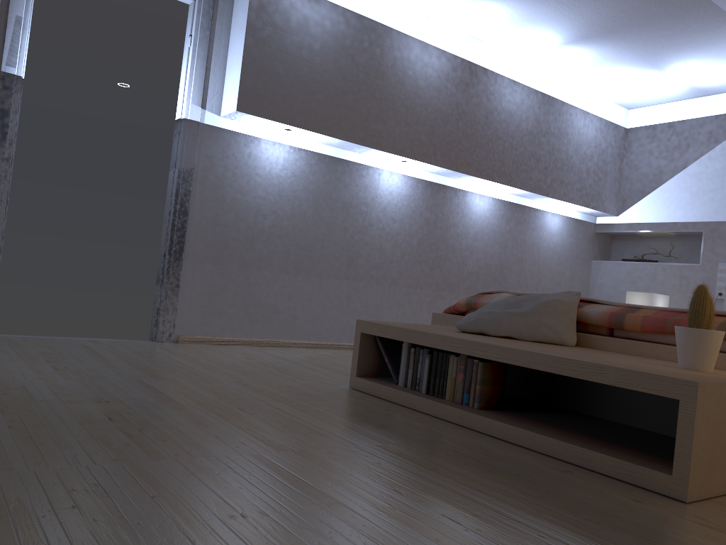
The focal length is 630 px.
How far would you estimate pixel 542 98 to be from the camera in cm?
518

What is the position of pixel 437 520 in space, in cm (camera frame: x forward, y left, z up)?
(126, -15, -50)

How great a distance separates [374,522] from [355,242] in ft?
10.7

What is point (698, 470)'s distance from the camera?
1602mm

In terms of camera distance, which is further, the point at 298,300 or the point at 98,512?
the point at 298,300

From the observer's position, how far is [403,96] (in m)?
4.32

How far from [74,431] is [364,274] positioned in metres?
2.99

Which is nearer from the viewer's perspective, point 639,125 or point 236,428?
point 236,428

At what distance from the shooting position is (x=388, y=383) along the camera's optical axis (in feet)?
8.73

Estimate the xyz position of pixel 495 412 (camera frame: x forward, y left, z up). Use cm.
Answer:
(225, -48, -50)

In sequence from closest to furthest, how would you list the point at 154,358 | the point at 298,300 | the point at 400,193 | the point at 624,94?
the point at 154,358 < the point at 298,300 < the point at 400,193 < the point at 624,94

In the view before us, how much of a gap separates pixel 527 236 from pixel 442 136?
1441 millimetres

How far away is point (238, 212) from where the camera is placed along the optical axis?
153 inches

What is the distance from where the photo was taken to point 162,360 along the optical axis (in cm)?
298

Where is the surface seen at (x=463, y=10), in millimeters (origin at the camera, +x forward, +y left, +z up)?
(4245, -677, 1769)

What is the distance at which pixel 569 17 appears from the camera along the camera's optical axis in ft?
13.7

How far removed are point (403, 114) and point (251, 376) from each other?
231 cm

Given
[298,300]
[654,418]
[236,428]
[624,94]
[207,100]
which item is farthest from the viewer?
[624,94]

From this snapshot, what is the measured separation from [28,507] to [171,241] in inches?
105

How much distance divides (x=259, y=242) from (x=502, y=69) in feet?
7.84

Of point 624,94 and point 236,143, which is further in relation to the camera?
point 624,94

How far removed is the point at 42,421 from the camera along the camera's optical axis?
168 cm

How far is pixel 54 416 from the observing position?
1.73 meters
